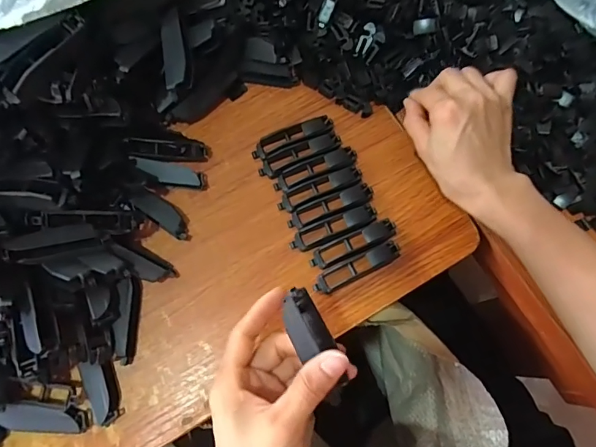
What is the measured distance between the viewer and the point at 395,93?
41.1 cm

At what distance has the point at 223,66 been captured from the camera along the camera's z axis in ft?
1.32

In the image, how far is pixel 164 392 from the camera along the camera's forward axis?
350 mm

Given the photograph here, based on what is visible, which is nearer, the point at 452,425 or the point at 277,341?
the point at 277,341

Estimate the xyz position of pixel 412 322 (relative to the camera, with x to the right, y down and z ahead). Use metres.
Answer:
(0.115, 0.100, 0.449)

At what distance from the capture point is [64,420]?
1.067ft

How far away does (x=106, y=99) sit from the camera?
330 mm

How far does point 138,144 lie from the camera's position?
39.5 centimetres

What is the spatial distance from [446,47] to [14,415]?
0.46 meters

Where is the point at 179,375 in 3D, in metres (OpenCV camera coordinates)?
(-0.096, 0.123, 0.354)

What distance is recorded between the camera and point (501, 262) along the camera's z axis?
15.64 inches

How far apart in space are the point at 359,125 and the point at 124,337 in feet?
0.91

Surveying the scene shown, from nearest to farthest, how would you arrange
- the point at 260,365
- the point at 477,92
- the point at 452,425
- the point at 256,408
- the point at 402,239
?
the point at 256,408, the point at 260,365, the point at 477,92, the point at 402,239, the point at 452,425

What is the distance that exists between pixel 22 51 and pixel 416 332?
1.313 feet

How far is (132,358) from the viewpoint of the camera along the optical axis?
352 millimetres

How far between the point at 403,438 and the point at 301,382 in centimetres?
33.7

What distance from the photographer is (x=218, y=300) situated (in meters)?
0.37

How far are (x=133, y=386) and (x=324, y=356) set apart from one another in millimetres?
185

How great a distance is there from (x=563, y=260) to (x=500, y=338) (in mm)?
232

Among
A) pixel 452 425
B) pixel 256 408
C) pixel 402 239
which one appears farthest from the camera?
pixel 452 425

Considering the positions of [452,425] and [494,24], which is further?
[452,425]

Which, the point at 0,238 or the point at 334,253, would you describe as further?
the point at 334,253

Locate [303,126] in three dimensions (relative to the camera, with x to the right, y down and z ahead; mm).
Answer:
(5, -88, 401)
